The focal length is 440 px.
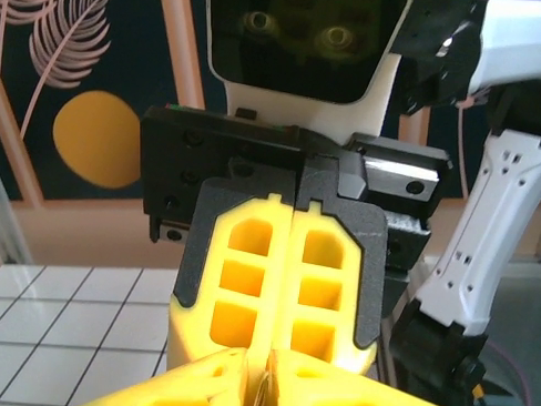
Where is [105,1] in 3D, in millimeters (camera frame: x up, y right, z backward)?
(304, -248, -652)

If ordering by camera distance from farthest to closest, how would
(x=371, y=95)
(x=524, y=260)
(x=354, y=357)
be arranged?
(x=524, y=260) > (x=371, y=95) > (x=354, y=357)

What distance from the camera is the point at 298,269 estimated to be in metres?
0.112

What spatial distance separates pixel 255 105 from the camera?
0.152 m

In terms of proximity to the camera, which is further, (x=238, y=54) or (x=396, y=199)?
(x=396, y=199)

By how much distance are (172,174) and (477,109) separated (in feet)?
2.100

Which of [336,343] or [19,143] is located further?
[19,143]

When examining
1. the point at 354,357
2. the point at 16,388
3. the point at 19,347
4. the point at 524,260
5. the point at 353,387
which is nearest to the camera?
the point at 353,387

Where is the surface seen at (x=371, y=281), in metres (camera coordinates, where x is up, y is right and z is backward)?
(-0.020, 0.026, -0.113)

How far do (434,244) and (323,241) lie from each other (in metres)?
0.726

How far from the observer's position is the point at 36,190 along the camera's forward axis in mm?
832

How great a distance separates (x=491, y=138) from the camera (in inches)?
16.91

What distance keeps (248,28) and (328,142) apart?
1.88 inches

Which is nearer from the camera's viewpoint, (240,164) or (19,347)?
(240,164)

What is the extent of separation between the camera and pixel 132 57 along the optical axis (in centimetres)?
69.0

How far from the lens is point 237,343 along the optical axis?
0.109 m

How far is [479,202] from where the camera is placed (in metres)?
0.432

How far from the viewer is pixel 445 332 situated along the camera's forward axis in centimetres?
43.4

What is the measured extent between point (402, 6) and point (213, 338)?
0.296 ft

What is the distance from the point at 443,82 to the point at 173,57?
1.766ft

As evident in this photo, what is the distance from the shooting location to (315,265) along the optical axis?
11.3 cm

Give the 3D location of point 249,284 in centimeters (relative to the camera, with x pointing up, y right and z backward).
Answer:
(-2.1, -0.5, -11.3)

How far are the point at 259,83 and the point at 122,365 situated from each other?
58.0 cm
